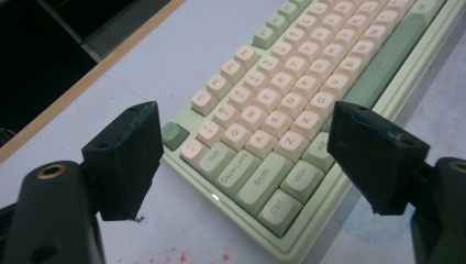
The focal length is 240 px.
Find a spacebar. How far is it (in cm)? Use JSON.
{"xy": [370, 85], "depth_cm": 15.9}
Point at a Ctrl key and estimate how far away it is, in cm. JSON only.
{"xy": [278, 212], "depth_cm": 13.3}
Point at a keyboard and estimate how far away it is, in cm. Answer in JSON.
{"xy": [332, 52], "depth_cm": 18.5}
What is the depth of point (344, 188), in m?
0.144
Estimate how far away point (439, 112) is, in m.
0.161
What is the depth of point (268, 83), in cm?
19.3
